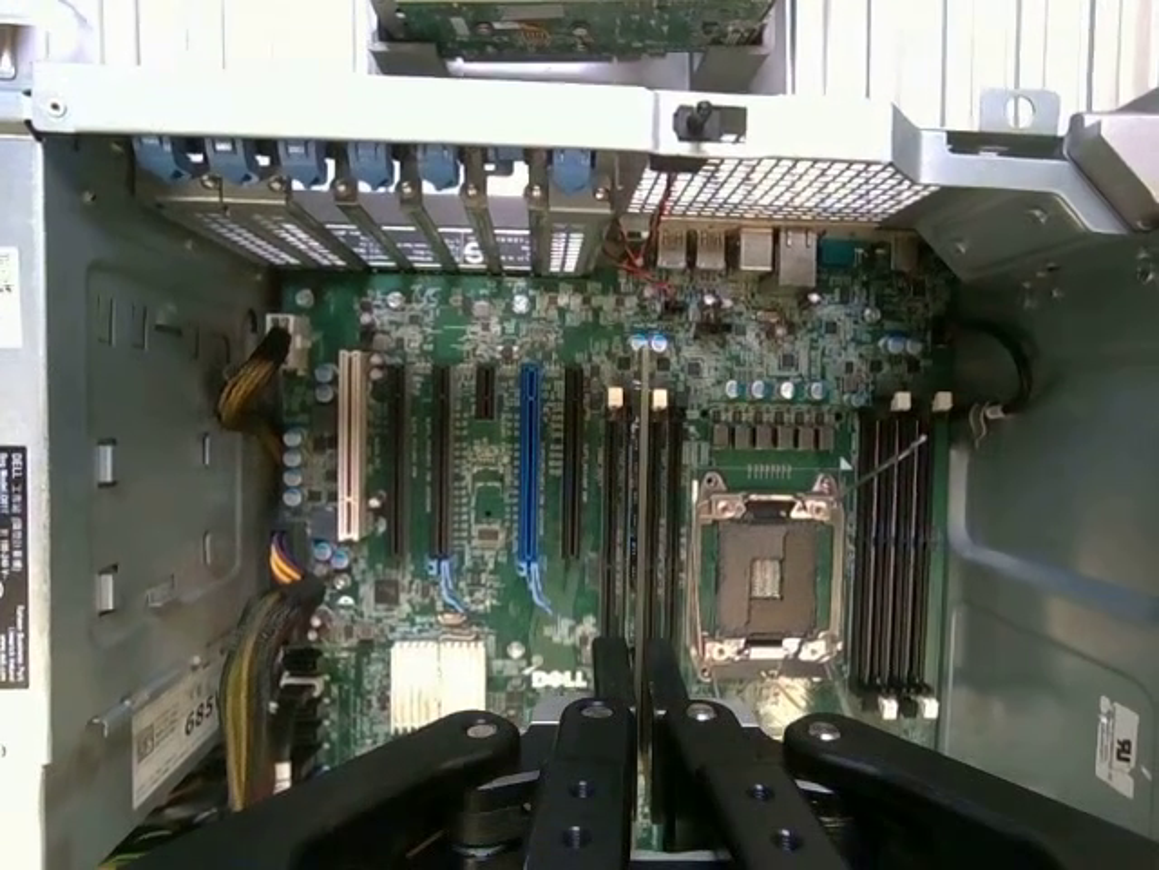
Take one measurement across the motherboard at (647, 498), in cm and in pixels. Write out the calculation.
True size: about 31.9 cm
Edges: (281, 512), (943, 487)
Apparent size = sqrt((943 - 281)^2 + (512 - 487)^2) = 662 px
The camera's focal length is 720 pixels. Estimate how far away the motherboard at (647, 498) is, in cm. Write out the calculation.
Depth = focal length * true size / apparent size = 720 * 31.9 / 662 = 34.7 cm
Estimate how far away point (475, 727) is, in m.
0.101
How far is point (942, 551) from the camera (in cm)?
35.0
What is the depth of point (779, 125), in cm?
18.9
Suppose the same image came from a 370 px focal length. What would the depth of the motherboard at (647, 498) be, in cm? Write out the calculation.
Depth = focal length * true size / apparent size = 370 * 31.9 / 662 = 17.8 cm
